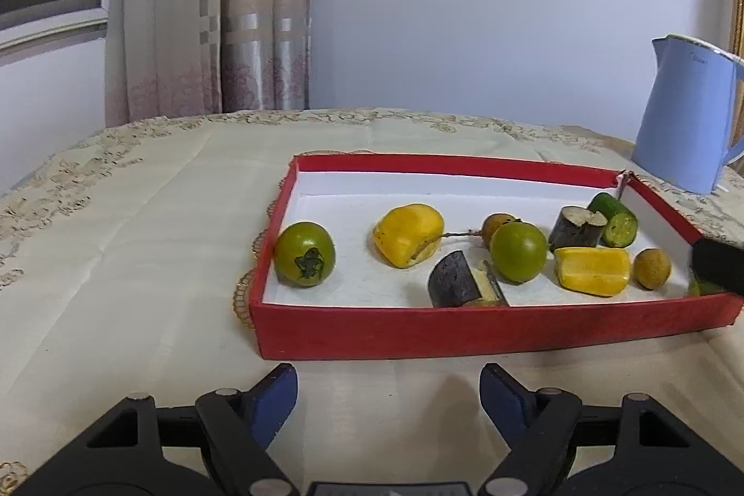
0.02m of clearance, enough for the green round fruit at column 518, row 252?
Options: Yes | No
No

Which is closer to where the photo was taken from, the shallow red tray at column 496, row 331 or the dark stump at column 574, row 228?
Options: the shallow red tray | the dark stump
the shallow red tray

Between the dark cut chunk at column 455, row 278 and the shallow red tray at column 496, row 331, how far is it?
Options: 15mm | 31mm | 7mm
31mm

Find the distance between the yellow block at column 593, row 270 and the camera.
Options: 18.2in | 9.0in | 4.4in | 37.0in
9.0in

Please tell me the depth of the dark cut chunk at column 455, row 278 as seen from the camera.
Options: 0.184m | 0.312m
0.184m

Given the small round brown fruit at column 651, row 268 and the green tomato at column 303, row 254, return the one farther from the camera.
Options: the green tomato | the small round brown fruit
the small round brown fruit

